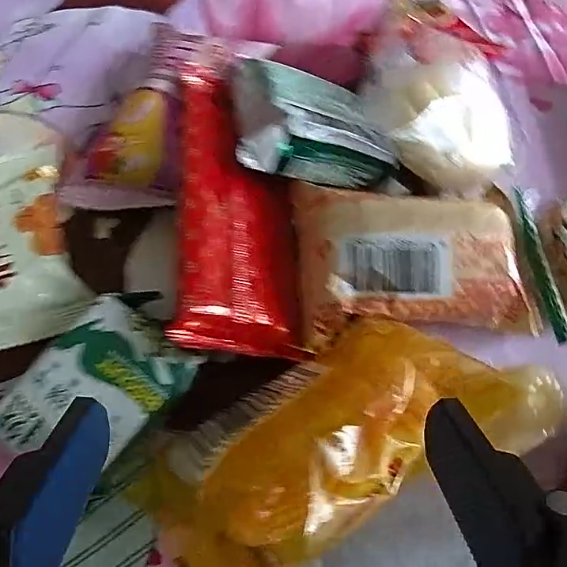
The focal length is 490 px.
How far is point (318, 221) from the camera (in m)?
0.17
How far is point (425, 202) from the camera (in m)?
0.17
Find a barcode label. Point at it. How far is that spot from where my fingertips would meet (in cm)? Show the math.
Where the fingertips would meet: at (262, 403), depth ~ 13.1 cm
Barcode label: at (404, 266), depth ~ 15.9 cm
Ahead = object depth - fingertip depth = 15.9 - 13.1 = 2.8 cm
Right of the fingertips ~ 4.8 cm
Down from the fingertips ~ -3.8 cm
Distance = sqrt(ahead**2 + right**2 + down**2) = sqrt(2.8**2 + 4.8**2 + (-3.8)**2) = 6.7 cm
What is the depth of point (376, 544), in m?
0.14
